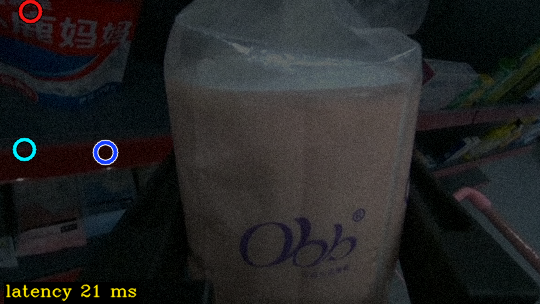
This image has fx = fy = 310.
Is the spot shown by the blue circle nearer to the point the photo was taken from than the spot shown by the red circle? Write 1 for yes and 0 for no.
0
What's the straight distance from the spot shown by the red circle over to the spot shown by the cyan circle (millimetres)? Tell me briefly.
Around 133 mm.
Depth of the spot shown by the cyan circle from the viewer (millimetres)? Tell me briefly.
It's 301 mm away.
